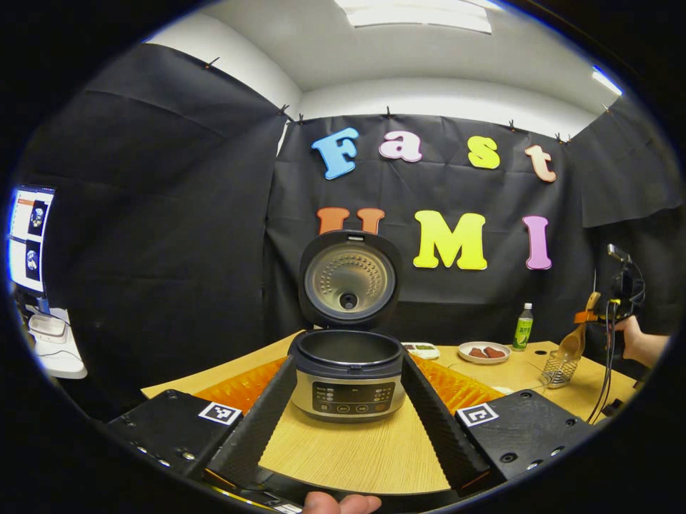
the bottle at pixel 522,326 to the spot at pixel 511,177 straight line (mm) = 795
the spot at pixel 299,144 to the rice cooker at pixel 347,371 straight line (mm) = 1245
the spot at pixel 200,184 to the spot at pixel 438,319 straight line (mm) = 1170
